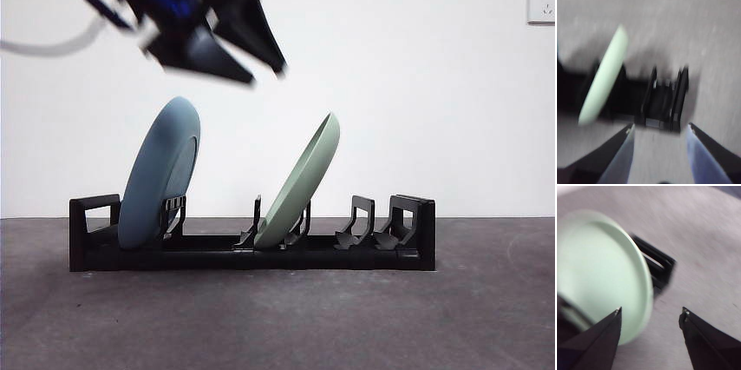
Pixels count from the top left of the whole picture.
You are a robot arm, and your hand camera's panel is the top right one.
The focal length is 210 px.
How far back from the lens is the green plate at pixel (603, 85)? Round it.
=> 0.32 metres
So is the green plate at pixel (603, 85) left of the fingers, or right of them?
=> left
